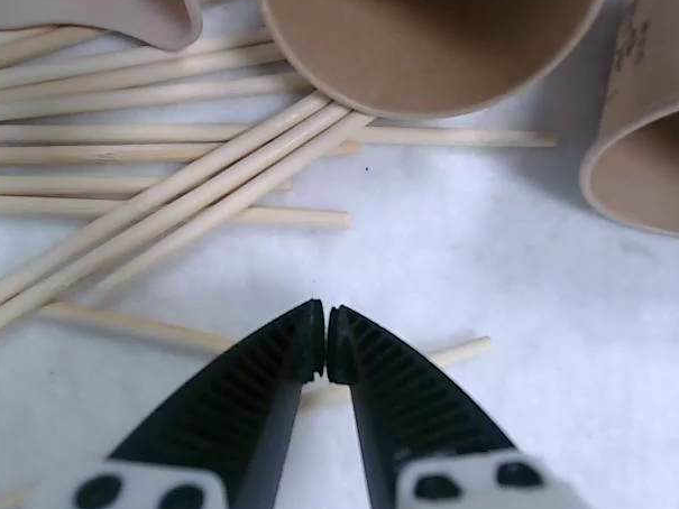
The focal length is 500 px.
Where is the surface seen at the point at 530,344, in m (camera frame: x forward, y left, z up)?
(0.147, -0.056, -0.026)

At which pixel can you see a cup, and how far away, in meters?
[425,43], 0.148 meters

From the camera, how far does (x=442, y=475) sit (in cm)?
7.7

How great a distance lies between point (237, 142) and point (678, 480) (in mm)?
160

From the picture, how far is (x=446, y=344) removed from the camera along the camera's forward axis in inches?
5.76

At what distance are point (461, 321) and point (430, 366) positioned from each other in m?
0.042

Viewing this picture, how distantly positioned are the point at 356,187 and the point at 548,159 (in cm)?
6.1

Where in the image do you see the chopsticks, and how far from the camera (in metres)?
[156, 178], 0.153 metres

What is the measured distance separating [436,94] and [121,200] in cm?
9.6

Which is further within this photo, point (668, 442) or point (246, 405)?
point (668, 442)

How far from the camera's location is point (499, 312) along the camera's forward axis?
14.8 centimetres

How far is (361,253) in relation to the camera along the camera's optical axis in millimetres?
151

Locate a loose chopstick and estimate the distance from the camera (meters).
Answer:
(134, 323), 0.144 meters

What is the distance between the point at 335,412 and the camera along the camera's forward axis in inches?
5.59

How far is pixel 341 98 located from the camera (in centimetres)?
14.4

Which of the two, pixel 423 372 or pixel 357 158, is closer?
pixel 423 372

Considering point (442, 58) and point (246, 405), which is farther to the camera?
point (442, 58)

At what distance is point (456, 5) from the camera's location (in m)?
0.149

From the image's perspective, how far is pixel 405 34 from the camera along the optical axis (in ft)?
0.491

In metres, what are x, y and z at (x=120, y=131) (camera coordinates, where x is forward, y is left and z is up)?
(0.154, 0.065, 0.037)
